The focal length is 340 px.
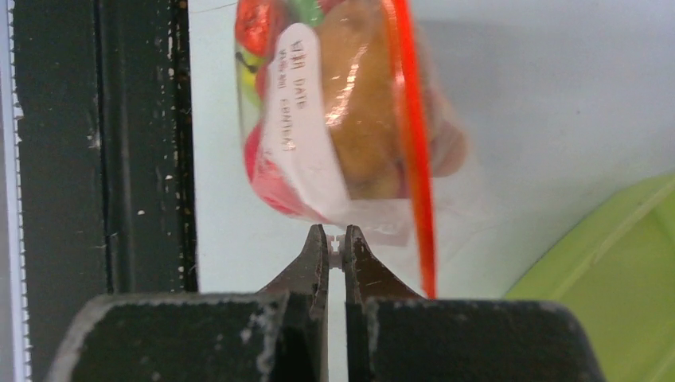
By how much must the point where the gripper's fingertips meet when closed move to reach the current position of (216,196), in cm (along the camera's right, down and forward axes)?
(-11.6, -1.3, 17.0)

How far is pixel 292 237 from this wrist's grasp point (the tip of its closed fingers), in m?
0.195

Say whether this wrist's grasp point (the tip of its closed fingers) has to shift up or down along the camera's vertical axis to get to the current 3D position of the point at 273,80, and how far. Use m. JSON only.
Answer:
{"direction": "up", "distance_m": 0.066}

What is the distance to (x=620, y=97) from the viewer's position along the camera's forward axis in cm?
44.5

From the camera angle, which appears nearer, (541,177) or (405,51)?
(405,51)

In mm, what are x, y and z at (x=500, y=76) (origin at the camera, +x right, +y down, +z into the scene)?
(188, -136, 399)

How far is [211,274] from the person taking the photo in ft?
1.042

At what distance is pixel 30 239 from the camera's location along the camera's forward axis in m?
0.277

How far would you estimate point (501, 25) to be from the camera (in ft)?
1.314

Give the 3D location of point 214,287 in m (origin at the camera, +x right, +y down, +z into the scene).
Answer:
(-0.117, 0.089, 0.318)

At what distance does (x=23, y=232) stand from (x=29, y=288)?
46mm

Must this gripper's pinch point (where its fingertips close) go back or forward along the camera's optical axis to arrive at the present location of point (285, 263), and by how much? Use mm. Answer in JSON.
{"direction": "forward", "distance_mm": 185}

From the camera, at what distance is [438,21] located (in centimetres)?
38.0

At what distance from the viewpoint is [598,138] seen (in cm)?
43.5

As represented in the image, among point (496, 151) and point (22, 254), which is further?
point (496, 151)

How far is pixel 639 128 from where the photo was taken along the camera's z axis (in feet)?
1.485

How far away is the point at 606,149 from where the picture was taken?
438mm

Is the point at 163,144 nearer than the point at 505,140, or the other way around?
the point at 163,144

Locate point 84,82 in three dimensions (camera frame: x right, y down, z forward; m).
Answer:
(-0.218, -0.094, 0.288)

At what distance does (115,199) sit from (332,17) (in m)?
0.258

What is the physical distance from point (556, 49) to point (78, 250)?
555mm

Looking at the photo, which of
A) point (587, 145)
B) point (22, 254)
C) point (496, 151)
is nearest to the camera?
point (22, 254)

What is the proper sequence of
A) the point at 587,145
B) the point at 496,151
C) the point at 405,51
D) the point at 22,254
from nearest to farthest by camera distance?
the point at 405,51
the point at 22,254
the point at 496,151
the point at 587,145

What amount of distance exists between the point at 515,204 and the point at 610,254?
0.156m

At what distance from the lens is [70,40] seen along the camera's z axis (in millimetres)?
286

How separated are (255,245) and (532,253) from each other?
321 millimetres

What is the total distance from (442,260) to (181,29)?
35.0 centimetres
